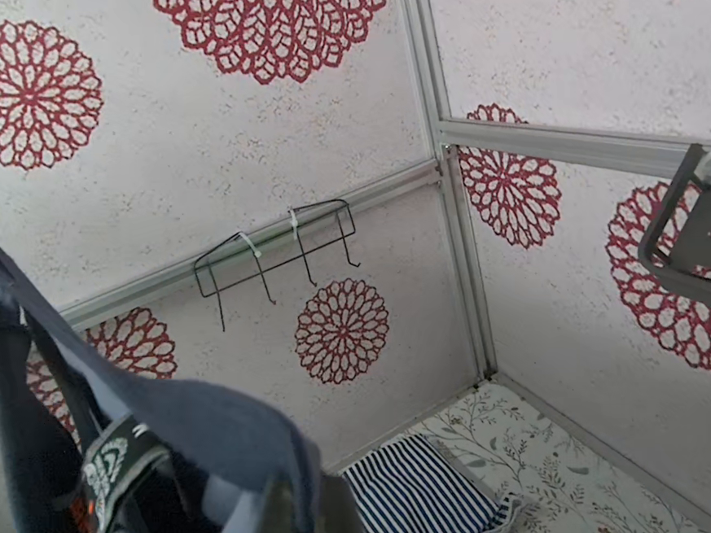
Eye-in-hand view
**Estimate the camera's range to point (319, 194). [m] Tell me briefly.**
Point (319, 194) appears at a camera distance of 0.825 m.

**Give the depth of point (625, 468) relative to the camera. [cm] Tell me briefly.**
In this image, the depth of point (625, 468) is roughly 78.5 cm.

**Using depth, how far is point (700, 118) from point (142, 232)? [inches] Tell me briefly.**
Measured in 3D, the distance from point (700, 118) to point (142, 232) is 25.6 in.

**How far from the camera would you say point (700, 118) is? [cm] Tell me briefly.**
Point (700, 118) appears at a camera distance of 52.7 cm.

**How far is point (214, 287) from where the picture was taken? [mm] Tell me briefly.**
Looking through the camera, point (214, 287) is about 776 mm away.

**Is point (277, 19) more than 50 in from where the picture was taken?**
no

